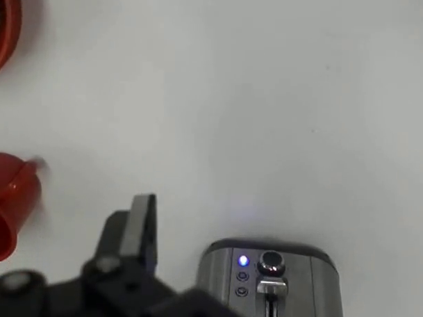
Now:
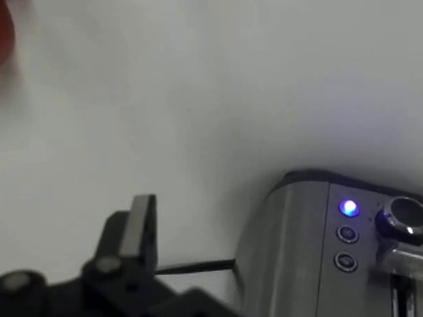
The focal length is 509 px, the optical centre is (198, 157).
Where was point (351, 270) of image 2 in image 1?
[244, 295]
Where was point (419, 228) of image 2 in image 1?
[278, 267]
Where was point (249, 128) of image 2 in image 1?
[186, 222]
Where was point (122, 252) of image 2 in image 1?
on the gripper
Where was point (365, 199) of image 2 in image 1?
[252, 254]
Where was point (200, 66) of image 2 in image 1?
[152, 193]
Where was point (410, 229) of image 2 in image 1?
[274, 268]
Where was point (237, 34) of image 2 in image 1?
[169, 175]
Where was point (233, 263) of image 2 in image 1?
hidden
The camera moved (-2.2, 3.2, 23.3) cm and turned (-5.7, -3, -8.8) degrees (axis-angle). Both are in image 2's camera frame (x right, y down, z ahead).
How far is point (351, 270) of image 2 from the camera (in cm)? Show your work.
Match in image 1: (244, 295)
Lens distortion: small
Corrected for the turn = (244, 295) rotated by (5.7, 3, 8.8) degrees = (252, 250)
Parallax in x = 252 − 351 = -99 px
Pixels from centre = 252 − 198 = 54 px
Depth = (focal length × move right − pixels from centre × move ahead) ÷ parallax = (509 × (-2.2) − 54 × 23.3) ÷ (-99) = (-1119.8 − 1258.2) ÷ (-99) = -2378 ÷ (-99) = 24.0 cm
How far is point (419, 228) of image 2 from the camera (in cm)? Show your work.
Match in image 1: (278, 267)
Lens distortion: small
Corrected for the turn = (278, 267) rotated by (5.7, 3, 8.8) degrees = (290, 229)
Parallax in x = 290 − 419 = -129 px
Pixels from centre = 290 − 198 = 92 px
Depth = (focal length × move right − pixels from centre × move ahead) ÷ parallax = (509 × (-2.2) − 92 × 23.3) ÷ (-129) = (-1119.8 − 2143.6) ÷ (-129) = -3263.4 ÷ (-129) = 25.3 cm
